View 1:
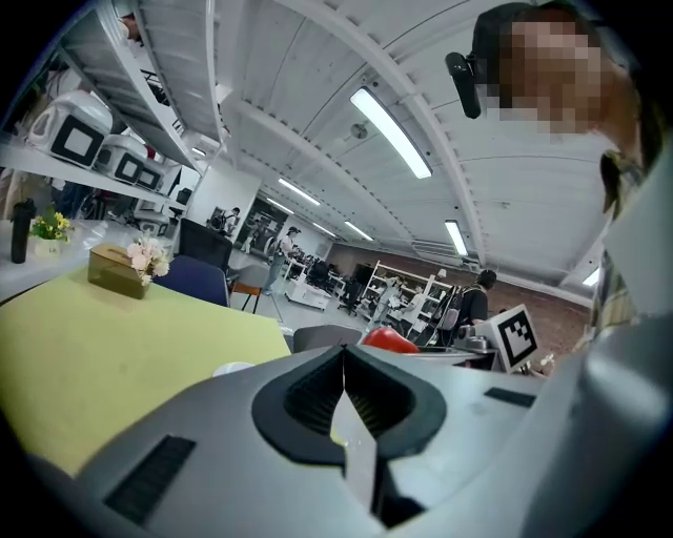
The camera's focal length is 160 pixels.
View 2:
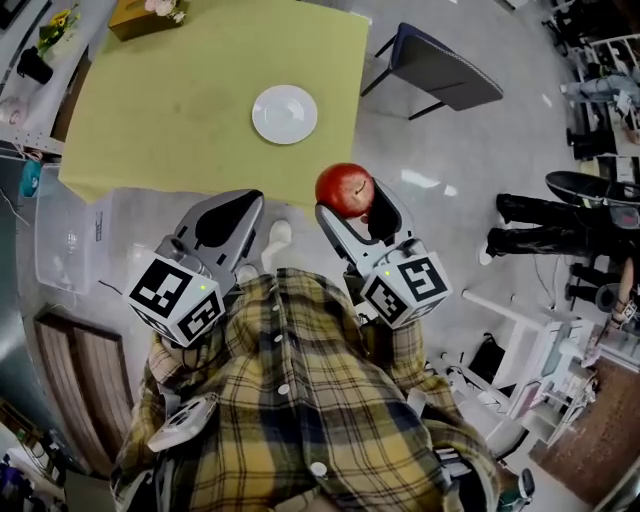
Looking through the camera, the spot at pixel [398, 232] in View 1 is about 4.04 m away.
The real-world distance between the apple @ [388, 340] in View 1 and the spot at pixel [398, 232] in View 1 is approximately 4.28 m.
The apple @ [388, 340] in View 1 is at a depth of 0.17 m.
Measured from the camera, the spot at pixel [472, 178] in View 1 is 1.55 m away.
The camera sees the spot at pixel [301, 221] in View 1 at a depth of 4.80 m.
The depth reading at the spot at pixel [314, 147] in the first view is 2.46 m.
